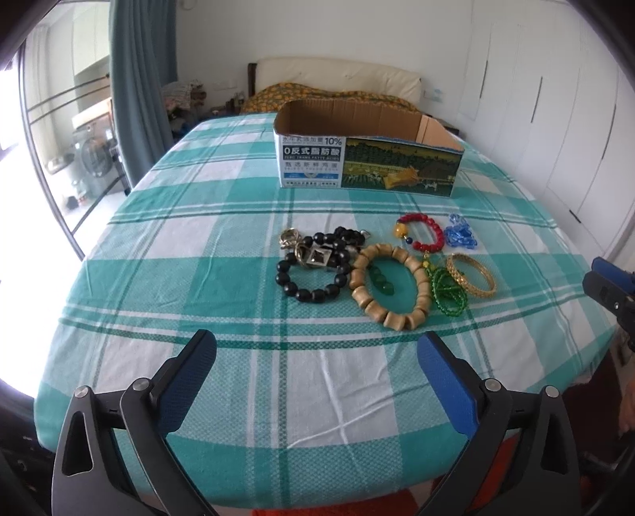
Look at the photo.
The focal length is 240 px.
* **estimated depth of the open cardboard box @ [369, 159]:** 12.1 inches
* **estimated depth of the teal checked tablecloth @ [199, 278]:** 8.6 inches
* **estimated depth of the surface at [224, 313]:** 7.7 inches
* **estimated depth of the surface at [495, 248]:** 10.7 inches
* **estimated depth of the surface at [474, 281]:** 9.1 inches
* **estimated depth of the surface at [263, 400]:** 5.8 inches
